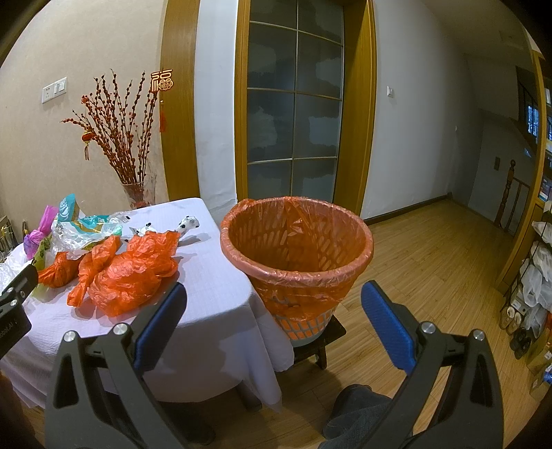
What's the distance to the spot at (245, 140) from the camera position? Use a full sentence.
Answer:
Seen from the camera, the spot at (245, 140) lies at a depth of 0.997 metres.
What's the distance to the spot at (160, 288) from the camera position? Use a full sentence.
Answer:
Seen from the camera, the spot at (160, 288) lies at a depth of 0.250 metres.
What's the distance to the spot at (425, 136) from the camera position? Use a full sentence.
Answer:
Seen from the camera, the spot at (425, 136) lies at a depth of 1.740 metres.
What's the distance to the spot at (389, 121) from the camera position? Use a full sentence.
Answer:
Seen from the camera, the spot at (389, 121) lies at a depth of 1.409 metres.
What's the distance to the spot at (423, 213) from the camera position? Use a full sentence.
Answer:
Seen from the camera, the spot at (423, 213) lies at a depth of 2.178 metres.
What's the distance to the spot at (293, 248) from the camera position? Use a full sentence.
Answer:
Seen from the camera, the spot at (293, 248) lies at a depth of 0.539 metres.
